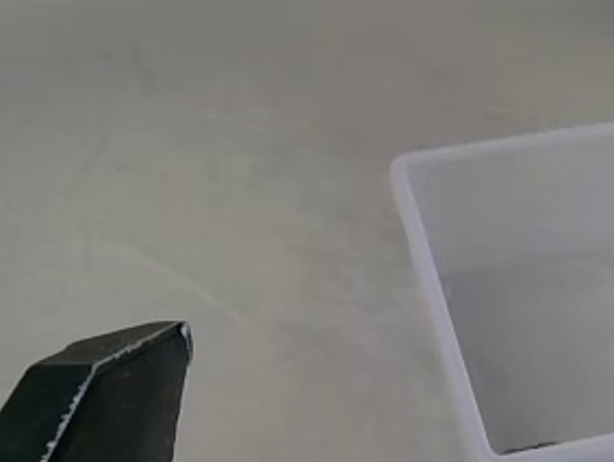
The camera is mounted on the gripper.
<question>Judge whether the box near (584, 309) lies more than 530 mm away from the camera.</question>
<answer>No.</answer>
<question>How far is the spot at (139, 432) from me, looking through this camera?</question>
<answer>87 mm.</answer>
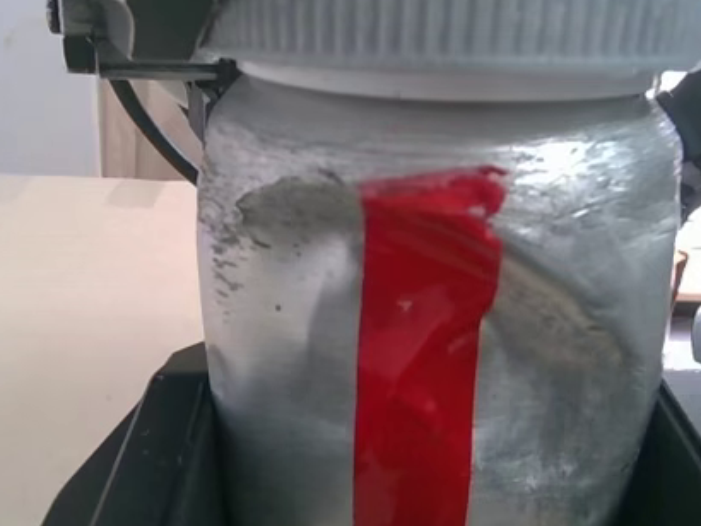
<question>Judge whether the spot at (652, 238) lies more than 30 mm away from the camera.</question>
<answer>Yes.</answer>
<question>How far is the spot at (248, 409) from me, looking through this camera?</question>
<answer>68 mm.</answer>
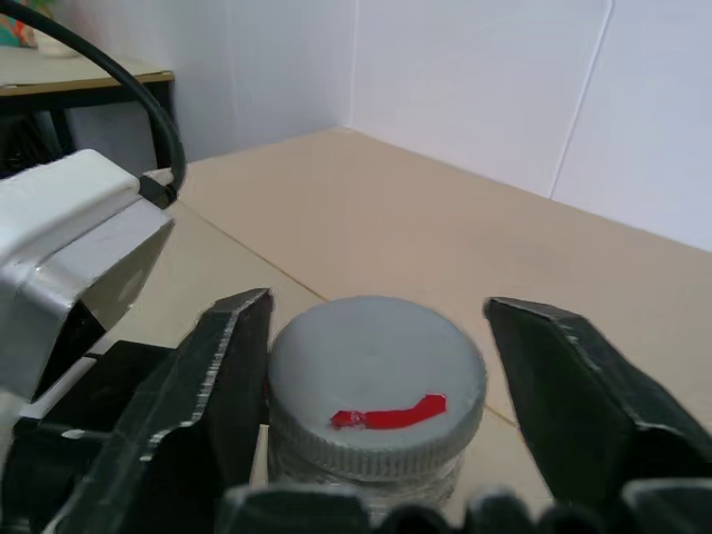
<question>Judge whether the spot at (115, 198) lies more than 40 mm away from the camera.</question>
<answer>Yes.</answer>
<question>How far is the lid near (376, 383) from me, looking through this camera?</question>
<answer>81 mm.</answer>
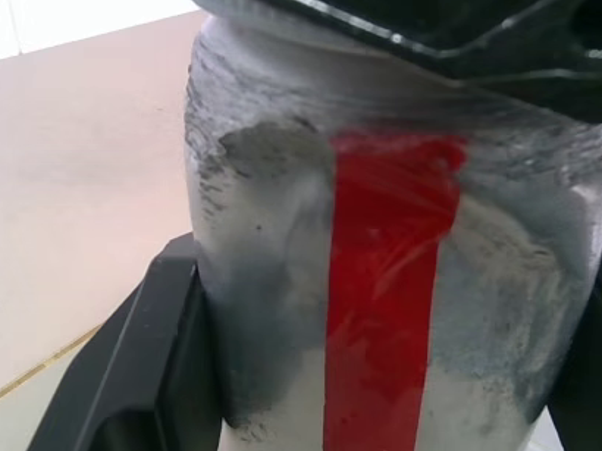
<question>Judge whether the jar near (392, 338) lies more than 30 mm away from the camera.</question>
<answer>Yes.</answer>
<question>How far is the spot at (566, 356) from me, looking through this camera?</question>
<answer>72 mm.</answer>
